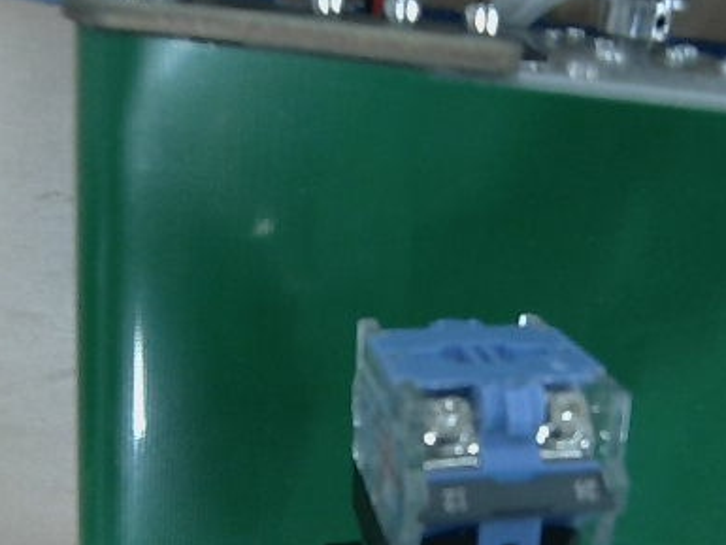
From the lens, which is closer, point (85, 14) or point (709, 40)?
point (85, 14)

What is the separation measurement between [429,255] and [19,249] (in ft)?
0.42

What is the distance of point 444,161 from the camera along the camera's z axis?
15.7 centimetres

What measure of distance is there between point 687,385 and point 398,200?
7.0cm

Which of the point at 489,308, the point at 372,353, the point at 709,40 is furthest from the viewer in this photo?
the point at 709,40

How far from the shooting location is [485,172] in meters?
0.16

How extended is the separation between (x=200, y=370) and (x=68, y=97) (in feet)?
0.31

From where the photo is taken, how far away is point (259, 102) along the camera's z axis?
0.15 m

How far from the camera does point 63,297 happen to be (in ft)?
0.80

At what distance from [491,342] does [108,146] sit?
75 mm

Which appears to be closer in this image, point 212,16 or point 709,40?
point 212,16

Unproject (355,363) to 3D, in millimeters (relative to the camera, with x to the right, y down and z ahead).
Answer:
(-1, 18, 170)

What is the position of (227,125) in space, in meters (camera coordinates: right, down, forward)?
(-0.024, -0.026, 0.153)

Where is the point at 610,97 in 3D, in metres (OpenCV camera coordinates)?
(0.043, -0.031, 0.153)

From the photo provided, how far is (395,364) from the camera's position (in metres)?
0.14

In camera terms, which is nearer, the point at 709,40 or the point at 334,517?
the point at 334,517

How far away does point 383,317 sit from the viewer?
0.17m

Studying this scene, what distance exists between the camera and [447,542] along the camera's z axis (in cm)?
13.1

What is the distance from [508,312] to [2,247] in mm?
144

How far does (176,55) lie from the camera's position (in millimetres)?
149

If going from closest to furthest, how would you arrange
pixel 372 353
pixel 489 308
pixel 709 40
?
pixel 372 353
pixel 489 308
pixel 709 40

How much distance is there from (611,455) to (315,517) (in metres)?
0.07

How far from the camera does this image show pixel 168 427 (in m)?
0.17
